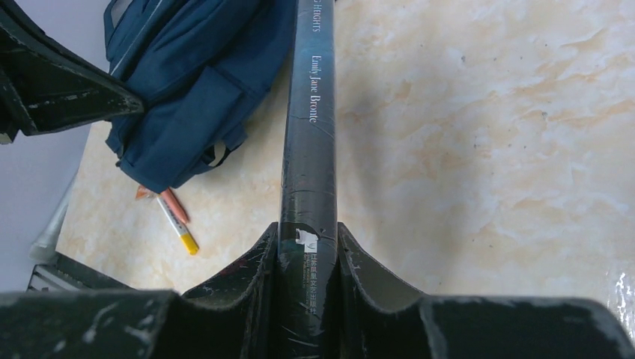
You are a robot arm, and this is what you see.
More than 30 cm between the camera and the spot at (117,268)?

yes

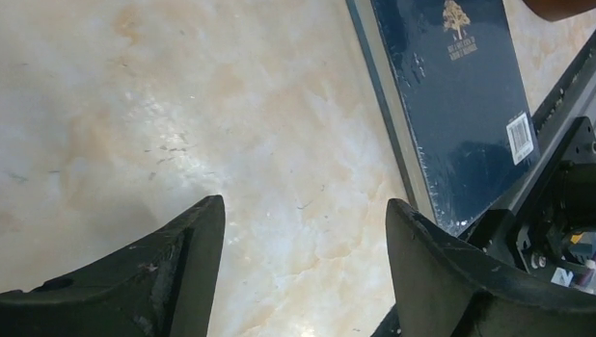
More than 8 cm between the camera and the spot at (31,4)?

yes

